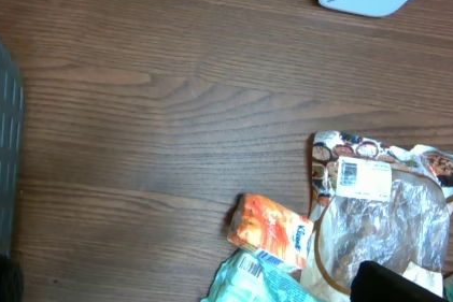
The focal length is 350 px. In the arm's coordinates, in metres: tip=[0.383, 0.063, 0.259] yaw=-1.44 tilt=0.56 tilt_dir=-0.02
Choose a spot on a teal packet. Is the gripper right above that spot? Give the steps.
Teal packet: pixel (258, 300)
Going straight down, the gripper lands at: (157, 209)
Gap right in the image ≈ 0.099 m
Gap up in the image ≈ -0.085 m
Image right, in the arm's axes = (cos(yaw), sin(yaw)) = (cos(-1.44), sin(-1.44)) = (0.130, -0.991)
Image up, in the arm's axes = (-sin(yaw), cos(yaw)) = (0.991, 0.130)
Move = gap right * image right + gap up * image up = 0.099 * (0.130, -0.991) + (-0.085) * (0.991, 0.130) = (-0.071, -0.109) m
Target = tip + move = (0.383, 0.063) + (-0.071, -0.109) = (0.312, -0.046) m
Distance to move = sqrt((-0.071)^2 + (-0.109)^2) = 0.130 m
Lined up (within 0.02 m)? 0.130 >= 0.02, so no
